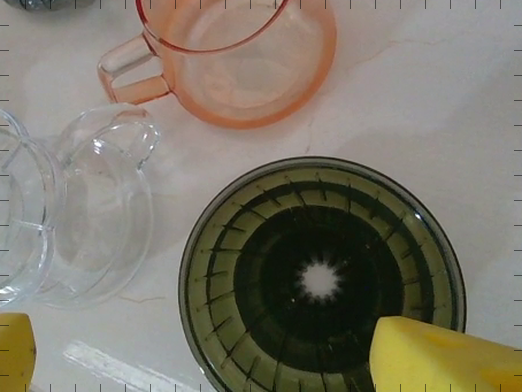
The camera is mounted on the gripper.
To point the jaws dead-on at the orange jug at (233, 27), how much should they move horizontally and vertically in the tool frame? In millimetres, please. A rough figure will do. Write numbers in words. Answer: Twenty millimetres right; twenty-eight millimetres up
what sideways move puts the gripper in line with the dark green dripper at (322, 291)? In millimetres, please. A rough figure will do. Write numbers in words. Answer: Sixty-six millimetres right
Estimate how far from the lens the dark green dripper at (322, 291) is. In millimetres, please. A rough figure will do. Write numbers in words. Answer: Two hundred forty-five millimetres
